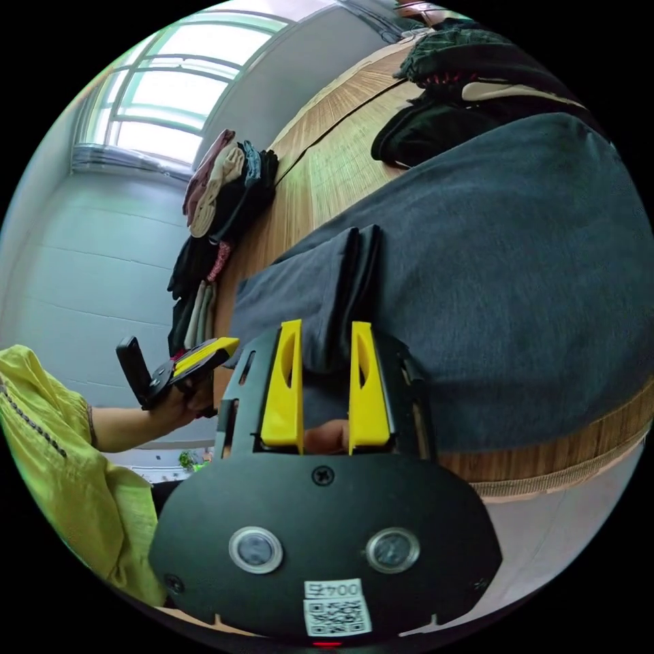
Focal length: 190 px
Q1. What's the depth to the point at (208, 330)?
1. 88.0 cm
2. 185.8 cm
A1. 1

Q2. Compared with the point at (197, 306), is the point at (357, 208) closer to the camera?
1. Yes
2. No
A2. 1

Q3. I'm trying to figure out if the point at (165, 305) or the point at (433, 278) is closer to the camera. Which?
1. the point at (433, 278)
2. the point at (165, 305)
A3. 1

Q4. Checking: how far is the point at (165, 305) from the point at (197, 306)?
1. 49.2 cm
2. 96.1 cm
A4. 2

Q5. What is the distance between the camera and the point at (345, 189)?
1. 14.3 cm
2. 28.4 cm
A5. 2

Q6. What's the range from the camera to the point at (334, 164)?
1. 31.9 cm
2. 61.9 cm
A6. 1

